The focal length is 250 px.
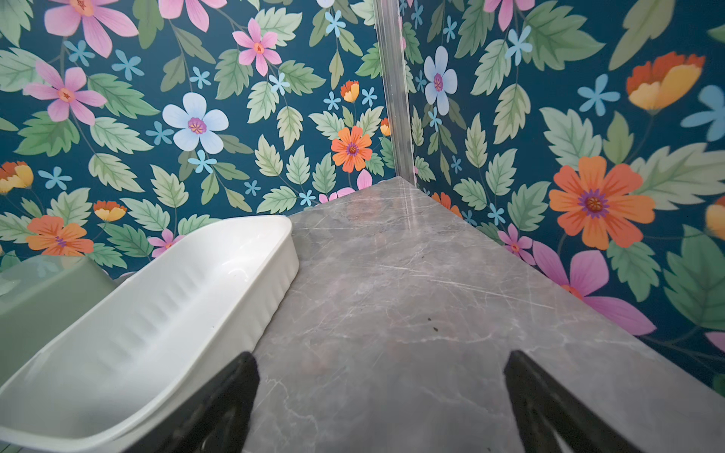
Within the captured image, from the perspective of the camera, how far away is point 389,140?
524 mm

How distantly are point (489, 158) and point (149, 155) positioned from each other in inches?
20.31

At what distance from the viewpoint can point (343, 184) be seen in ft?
1.728

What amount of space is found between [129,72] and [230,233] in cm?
25.0

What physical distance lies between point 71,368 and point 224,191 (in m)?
0.291

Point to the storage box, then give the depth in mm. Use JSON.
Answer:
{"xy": [157, 313], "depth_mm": 297}

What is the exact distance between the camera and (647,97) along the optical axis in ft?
0.603

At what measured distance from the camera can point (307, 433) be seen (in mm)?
191

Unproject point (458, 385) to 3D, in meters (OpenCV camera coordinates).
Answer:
(0.068, 0.121, 0.200)

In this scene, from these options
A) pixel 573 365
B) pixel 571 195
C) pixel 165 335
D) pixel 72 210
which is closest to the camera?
pixel 573 365

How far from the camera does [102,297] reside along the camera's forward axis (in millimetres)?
274

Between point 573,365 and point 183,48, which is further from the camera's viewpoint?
point 183,48

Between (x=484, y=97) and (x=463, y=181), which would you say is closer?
(x=484, y=97)

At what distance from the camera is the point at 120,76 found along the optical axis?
1.165ft

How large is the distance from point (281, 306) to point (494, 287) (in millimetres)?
243

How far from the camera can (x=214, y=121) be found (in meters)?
0.411

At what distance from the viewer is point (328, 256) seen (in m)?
0.365

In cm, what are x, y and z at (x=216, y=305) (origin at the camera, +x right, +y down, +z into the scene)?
(-19.7, 10.1, 32.2)
